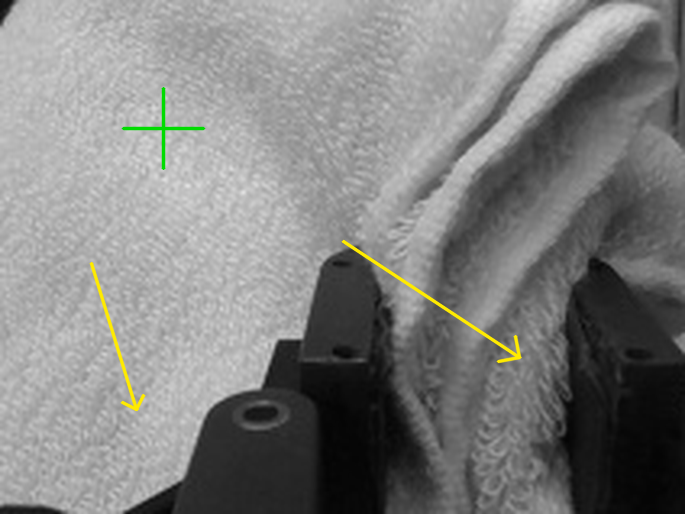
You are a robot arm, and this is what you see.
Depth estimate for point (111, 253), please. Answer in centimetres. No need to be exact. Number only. 12
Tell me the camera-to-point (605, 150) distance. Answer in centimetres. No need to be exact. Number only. 8
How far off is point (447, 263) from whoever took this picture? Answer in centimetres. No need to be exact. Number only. 9
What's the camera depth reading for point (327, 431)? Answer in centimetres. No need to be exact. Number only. 8
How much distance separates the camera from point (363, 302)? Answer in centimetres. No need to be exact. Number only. 9
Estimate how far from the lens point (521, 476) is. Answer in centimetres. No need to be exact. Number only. 8
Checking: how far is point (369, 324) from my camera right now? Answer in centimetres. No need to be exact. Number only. 8
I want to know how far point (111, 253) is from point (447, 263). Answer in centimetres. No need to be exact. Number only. 6
